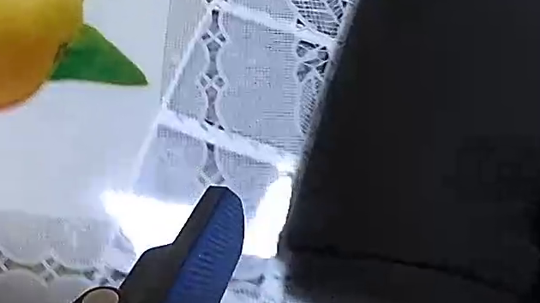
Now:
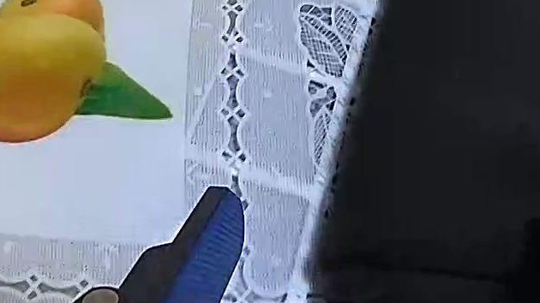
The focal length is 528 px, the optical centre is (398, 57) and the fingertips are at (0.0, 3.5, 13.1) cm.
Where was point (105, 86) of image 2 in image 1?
[81, 49]
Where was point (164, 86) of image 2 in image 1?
[141, 49]
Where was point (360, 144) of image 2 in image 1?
[346, 110]
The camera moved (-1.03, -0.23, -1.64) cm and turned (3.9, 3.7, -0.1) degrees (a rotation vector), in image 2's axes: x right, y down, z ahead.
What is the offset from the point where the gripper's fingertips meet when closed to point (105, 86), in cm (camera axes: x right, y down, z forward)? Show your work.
In image 1: (81, 49)
Lens distortion: too large to triangulate
Depth by eye ≈ 13.8 cm
Right of the camera ≈ -8.6 cm
Down from the camera ≈ 0.8 cm
Offset = (right, down, depth) − fingertips = (-8.6, 0.8, 13.8) − (0.0, 3.5, 13.1) = (-8.6, -2.7, 0.7) cm
Would the fingertips close on that exact spot? no
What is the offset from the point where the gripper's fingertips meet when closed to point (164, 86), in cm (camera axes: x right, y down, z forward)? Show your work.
In image 1: (141, 49)
Lens distortion: too large to triangulate
Depth by eye ≈ 14.6 cm
Right of the camera ≈ -7.0 cm
Down from the camera ≈ 0.9 cm
Offset = (right, down, depth) − fingertips = (-7.0, 0.9, 14.6) − (0.0, 3.5, 13.1) = (-7.0, -2.6, 1.5) cm
Would the fingertips close on that exact spot? no
